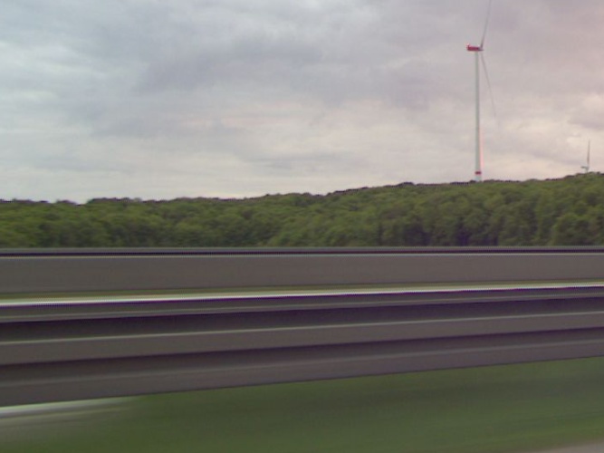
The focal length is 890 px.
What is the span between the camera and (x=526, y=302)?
27.4ft

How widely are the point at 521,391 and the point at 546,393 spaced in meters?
0.20

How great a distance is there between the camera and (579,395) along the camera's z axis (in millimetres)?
6293

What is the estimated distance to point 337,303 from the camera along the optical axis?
26.4ft

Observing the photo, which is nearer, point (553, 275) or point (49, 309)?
point (553, 275)

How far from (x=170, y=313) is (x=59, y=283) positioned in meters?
2.14

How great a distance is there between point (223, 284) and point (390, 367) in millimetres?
1124

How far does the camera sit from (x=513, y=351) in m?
5.84

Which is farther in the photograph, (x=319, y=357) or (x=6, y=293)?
(x=319, y=357)

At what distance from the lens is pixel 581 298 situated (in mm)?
8645

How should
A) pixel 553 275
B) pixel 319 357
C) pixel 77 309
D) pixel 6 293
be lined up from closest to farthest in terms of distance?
1. pixel 6 293
2. pixel 319 357
3. pixel 553 275
4. pixel 77 309

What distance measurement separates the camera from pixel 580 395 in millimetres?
6055

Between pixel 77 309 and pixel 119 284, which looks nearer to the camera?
pixel 119 284

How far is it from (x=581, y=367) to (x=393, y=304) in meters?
1.72

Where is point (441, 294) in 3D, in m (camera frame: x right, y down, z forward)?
(1.32, 0.62, 8.37)

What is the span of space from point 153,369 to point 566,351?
9.04ft

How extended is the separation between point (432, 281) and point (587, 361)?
2.08m

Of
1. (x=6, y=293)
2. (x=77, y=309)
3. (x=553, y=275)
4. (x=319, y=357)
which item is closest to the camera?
(x=6, y=293)

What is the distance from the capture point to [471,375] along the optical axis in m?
6.17

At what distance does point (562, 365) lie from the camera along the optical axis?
687 centimetres

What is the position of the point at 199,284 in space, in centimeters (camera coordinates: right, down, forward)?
(-55, 32, 537)

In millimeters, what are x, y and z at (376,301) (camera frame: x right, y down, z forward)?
(679, 639, 8024)

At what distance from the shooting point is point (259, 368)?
17.4 ft
